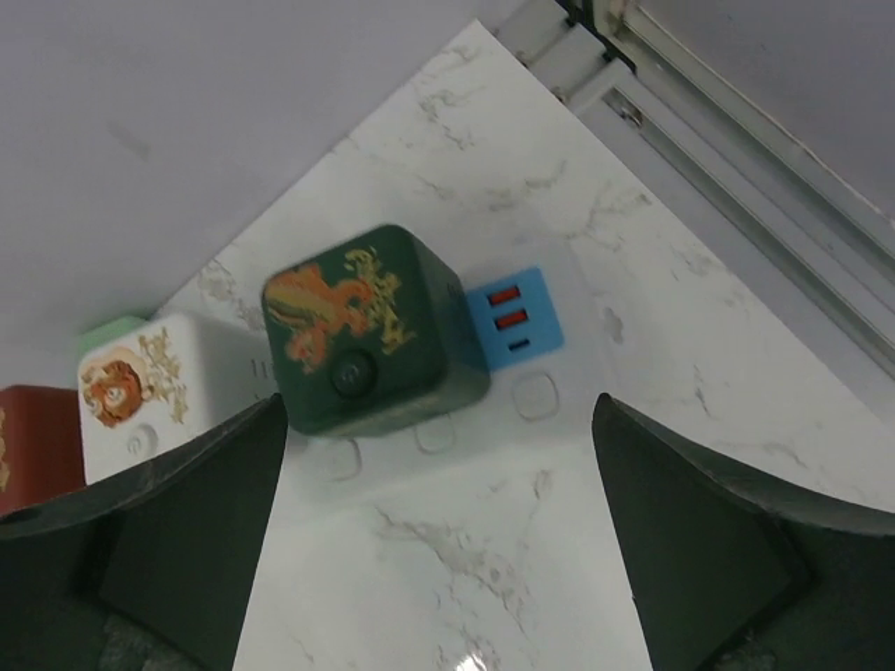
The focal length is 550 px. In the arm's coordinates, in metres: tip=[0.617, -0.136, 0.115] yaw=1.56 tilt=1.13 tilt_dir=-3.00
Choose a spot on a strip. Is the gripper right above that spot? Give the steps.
Strip: at (539, 399)
Where the gripper would land: (492, 429)
Gap right in the image ≈ 0.018 m
Gap up in the image ≈ 0.010 m
Image right, in the arm's axes = (cos(yaw), sin(yaw)) = (cos(1.56), sin(1.56)) = (0.011, 1.000)
Image up, in the arm's axes = (-sin(yaw), cos(yaw)) = (-1.000, 0.011)
Move = gap right * image right + gap up * image up = 0.018 * (0.011, 1.000) + 0.010 * (-1.000, 0.011) = (-0.010, 0.018) m
New position = tip + move = (0.617, -0.136) + (-0.010, 0.018) = (0.607, -0.118) m
Distance to move = sqrt((-0.010)^2 + 0.018^2) = 0.021 m
Lined up (within 0.02 m)? 0.021 >= 0.02, so no
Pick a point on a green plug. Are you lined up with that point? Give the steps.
Green plug: at (367, 336)
Where the gripper would land: (492, 429)
Gap right in the image ≈ -0.023 m
Gap up in the image ≈ 0.024 m
Image right, in the arm's axes = (cos(yaw), sin(yaw)) = (cos(1.56), sin(1.56)) = (0.011, 1.000)
Image up, in the arm's axes = (-sin(yaw), cos(yaw)) = (-1.000, 0.011)
Move = gap right * image right + gap up * image up = -0.023 * (0.011, 1.000) + 0.024 * (-1.000, 0.011) = (-0.024, -0.023) m
New position = tip + move = (0.617, -0.136) + (-0.024, -0.023) = (0.593, -0.159) m
Distance to move = sqrt((-0.024)^2 + (-0.023)^2) = 0.033 m
Lined up (within 0.02 m)? 0.033 >= 0.02, so no
